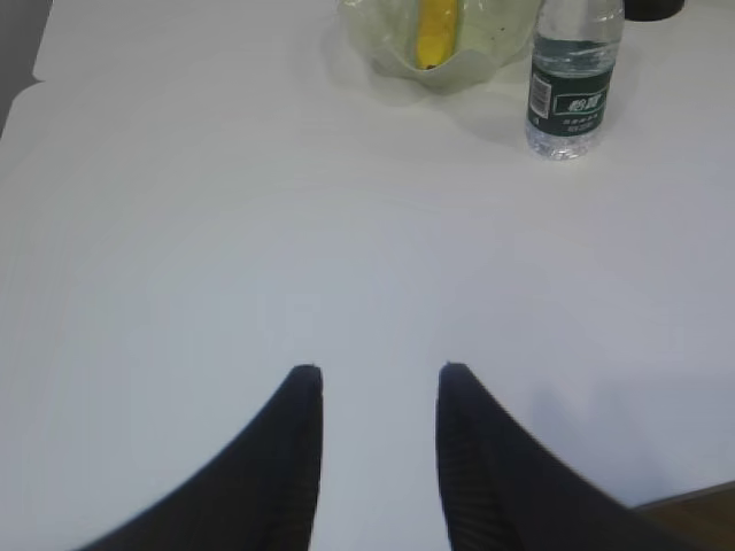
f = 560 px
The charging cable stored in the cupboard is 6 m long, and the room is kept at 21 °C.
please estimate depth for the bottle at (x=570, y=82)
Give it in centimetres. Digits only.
41.5
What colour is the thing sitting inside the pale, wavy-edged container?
Yellow
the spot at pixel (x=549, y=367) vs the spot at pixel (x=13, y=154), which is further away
spot at pixel (x=13, y=154)
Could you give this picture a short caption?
Water bottle on a white table
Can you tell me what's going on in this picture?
Two dark gripper fingers reach over a mostly empty white surface, with a clear bottle with a green label and a pale container holding something yellow near the far side.
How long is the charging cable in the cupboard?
The charging cable is 6 m long.
